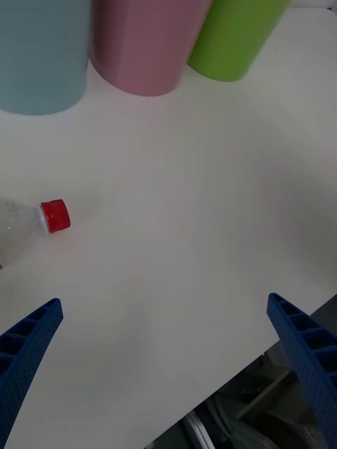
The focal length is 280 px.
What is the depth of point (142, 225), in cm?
31.9
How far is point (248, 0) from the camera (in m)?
0.385
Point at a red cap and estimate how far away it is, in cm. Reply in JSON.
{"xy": [56, 215], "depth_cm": 26.0}
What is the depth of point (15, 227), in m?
0.237
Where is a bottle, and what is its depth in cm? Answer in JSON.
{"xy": [17, 226], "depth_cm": 23.9}
